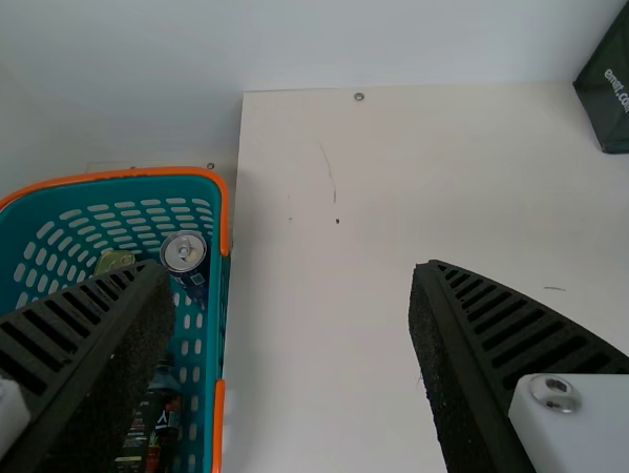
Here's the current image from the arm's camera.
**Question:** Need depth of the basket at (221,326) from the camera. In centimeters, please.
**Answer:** Approx. 42.4 cm

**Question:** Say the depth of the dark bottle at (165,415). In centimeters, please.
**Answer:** Approx. 48.1 cm

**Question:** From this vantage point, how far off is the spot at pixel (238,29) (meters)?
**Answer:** Approx. 0.512 m

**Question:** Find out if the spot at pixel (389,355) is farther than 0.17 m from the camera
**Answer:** Yep

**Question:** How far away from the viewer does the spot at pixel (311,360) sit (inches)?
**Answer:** Approx. 16.9 in

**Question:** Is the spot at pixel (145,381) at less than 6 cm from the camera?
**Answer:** Nope

